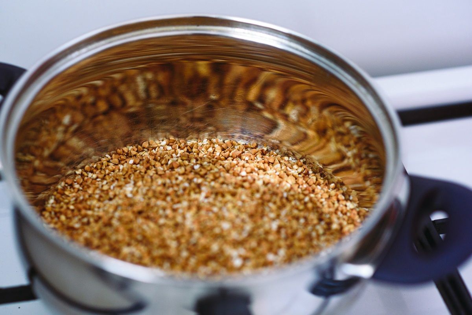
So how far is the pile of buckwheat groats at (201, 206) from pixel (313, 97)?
Roughly 3.4 in.
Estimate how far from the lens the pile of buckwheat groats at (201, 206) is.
The pile of buckwheat groats at (201, 206) sits about 14.5 in away.
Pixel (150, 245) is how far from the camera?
13.5 in or so.
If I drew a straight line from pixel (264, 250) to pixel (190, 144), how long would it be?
Looks like 4.1 in.
